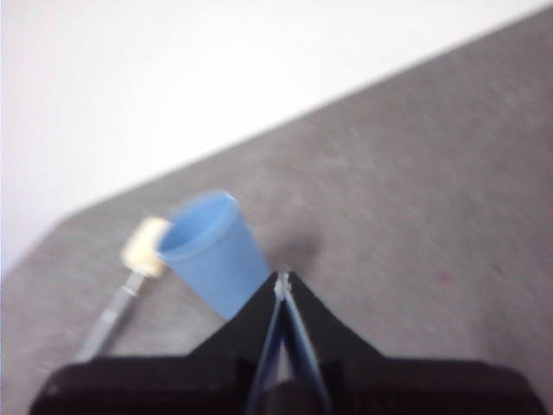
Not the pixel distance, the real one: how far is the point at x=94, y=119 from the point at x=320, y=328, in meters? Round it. 0.92m
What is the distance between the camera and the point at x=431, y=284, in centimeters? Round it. 30cm
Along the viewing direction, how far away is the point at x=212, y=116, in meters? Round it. 0.82m
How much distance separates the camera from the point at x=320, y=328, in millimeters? 91mm
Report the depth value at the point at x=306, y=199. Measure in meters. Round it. 0.50m
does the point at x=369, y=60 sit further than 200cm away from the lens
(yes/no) no
